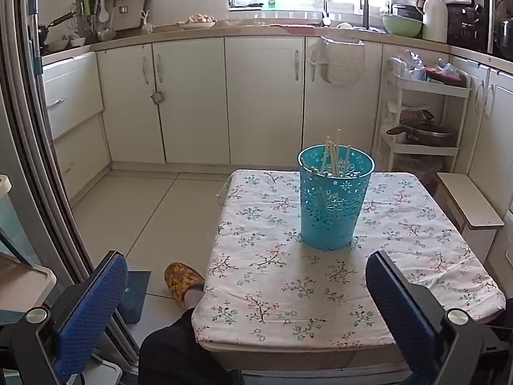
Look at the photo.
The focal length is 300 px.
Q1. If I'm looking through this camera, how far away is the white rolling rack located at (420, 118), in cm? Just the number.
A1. 120.3

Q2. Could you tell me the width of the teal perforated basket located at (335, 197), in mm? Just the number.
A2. 114

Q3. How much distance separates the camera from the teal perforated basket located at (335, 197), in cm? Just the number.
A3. 44.9

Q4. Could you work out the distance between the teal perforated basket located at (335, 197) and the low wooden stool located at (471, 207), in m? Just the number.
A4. 0.793

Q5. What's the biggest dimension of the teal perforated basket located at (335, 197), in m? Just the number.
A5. 0.200

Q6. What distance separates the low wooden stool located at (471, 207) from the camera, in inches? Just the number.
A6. 33.2

